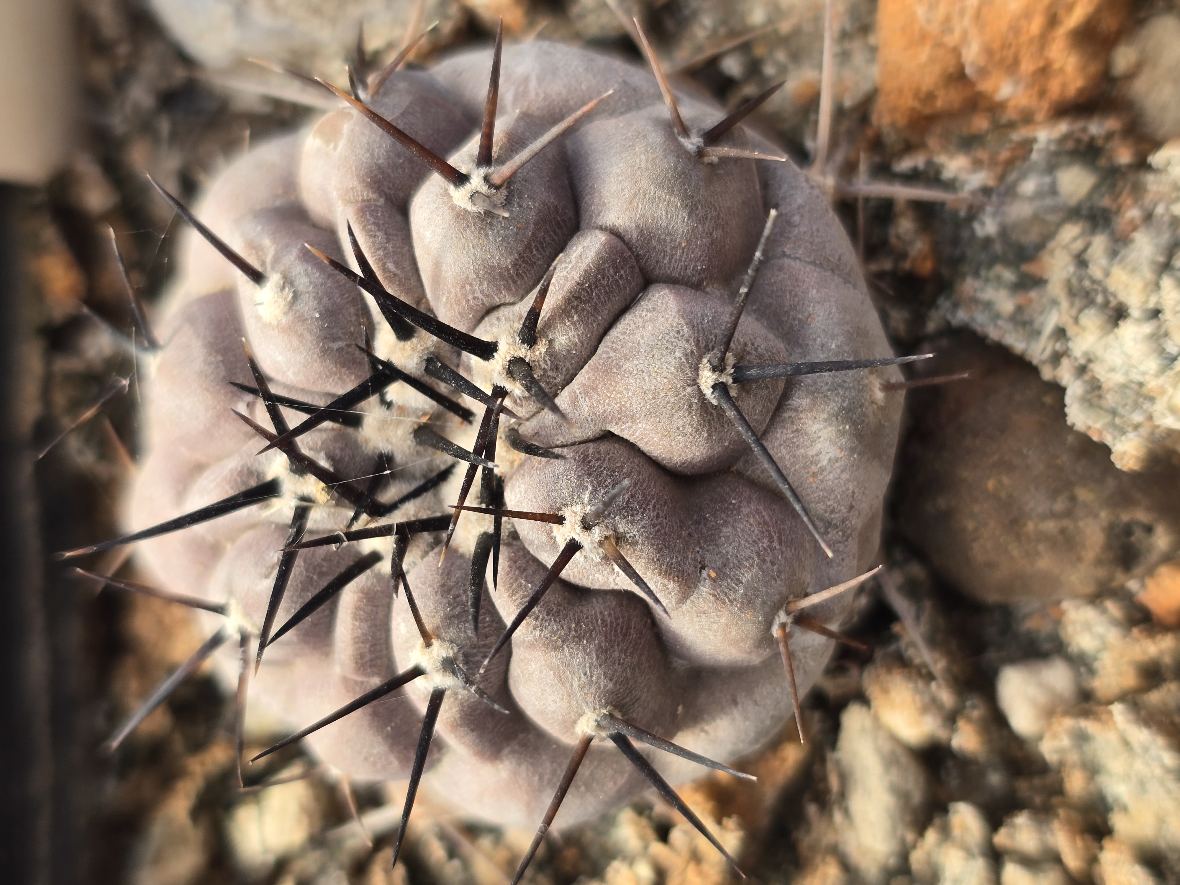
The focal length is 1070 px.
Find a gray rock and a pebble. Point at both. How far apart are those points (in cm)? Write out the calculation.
Gray rock: pixel (1035, 693), depth ≈ 11.4 cm
Pebble: pixel (909, 704), depth ≈ 11.9 cm
Offset across the image ≈ 1.2 cm
Depth offset = 11.9 - 11.4 = 0.5 cm
Total distance = √(offset across the image² + depth offset²) = √(1.2² + 0.5²) = 1.3 cm
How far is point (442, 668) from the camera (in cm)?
9.4
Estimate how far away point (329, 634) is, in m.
0.106
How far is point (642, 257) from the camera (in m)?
0.094
